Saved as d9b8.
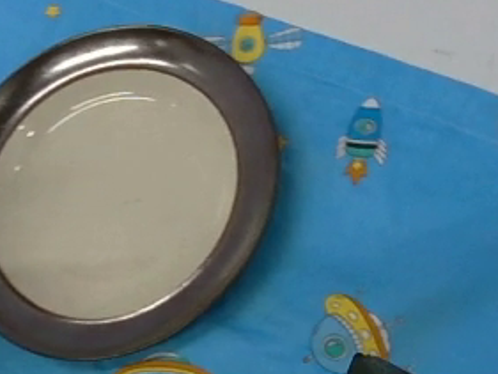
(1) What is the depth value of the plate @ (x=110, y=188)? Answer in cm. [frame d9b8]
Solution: 44.5 centimeters
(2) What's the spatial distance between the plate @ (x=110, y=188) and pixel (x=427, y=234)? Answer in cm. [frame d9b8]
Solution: 19.2 centimeters
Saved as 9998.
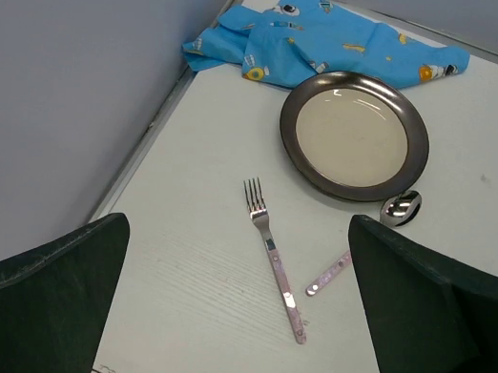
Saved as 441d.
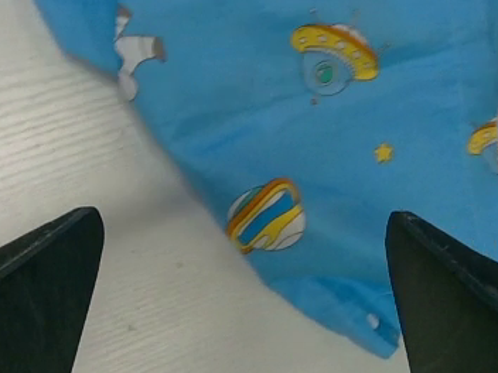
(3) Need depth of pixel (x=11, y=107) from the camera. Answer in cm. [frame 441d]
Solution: 26.5 centimeters
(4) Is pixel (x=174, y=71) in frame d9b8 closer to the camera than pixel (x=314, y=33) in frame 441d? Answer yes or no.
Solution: no
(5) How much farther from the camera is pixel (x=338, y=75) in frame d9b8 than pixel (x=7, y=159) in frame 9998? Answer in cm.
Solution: 11.5 centimeters
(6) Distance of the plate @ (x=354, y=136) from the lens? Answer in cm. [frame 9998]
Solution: 57.0 centimeters
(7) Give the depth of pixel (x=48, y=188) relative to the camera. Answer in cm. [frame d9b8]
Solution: 45.1 centimeters
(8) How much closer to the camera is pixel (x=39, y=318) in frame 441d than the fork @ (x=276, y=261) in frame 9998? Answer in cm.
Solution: 36.4 centimeters
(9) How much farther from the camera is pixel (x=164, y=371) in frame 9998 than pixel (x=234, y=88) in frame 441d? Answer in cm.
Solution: 12.6 centimeters
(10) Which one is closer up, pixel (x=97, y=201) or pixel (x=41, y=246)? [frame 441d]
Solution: pixel (x=41, y=246)
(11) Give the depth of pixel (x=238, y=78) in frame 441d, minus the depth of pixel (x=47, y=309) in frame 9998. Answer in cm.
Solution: 20.5 centimeters
